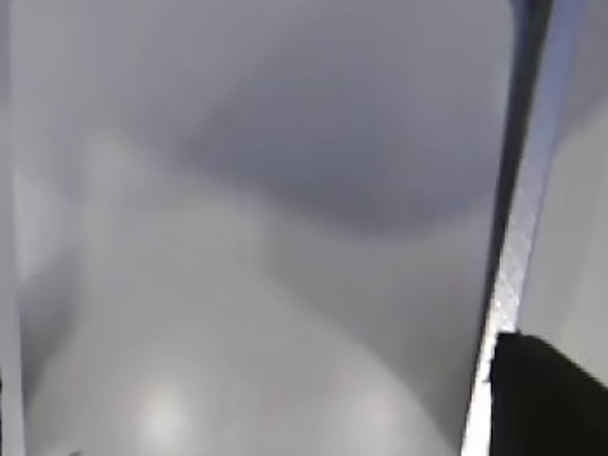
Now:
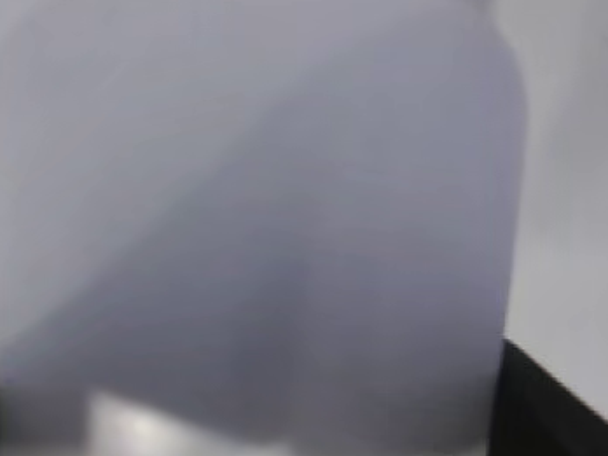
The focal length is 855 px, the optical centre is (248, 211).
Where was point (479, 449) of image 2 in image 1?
on the gripper
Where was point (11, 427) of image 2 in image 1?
on the gripper
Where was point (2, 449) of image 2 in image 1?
on the gripper
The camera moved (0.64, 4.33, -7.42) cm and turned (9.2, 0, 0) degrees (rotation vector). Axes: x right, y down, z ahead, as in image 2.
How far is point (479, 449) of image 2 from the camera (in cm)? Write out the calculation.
In image 1: it moves with the camera, so can't triangulate
Depth by eye ≈ 10.6 cm
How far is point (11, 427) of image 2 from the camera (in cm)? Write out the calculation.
In image 1: it moves with the camera, so can't triangulate
Depth by eye ≈ 10.4 cm
